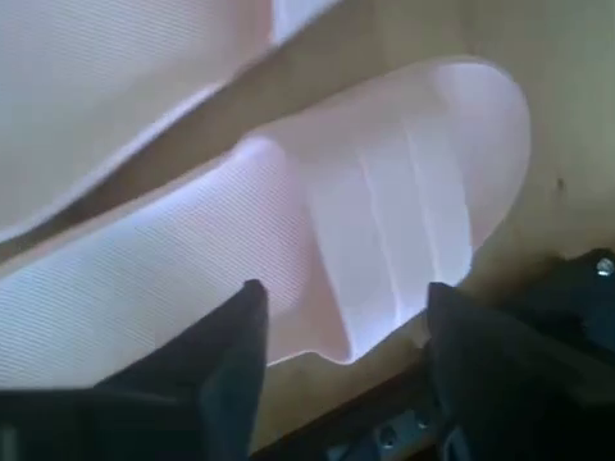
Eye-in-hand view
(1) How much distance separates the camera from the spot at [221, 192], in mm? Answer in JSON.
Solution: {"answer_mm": 152}
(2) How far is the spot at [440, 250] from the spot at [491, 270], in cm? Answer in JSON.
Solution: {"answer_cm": 8}
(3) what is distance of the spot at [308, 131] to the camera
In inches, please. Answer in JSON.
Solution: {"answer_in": 6}
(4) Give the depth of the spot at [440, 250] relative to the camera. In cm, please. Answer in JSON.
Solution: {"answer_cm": 15}
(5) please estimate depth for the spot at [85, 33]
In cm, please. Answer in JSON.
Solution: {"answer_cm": 15}
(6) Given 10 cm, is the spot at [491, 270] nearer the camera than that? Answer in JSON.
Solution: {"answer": false}
